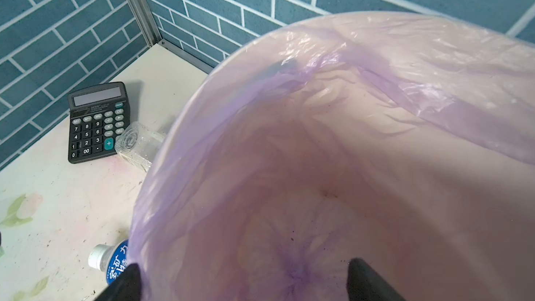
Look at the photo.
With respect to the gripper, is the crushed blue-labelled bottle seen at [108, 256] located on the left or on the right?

left

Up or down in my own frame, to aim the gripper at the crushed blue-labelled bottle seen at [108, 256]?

down

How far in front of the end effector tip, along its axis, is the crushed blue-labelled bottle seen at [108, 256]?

about 17.8 centimetres

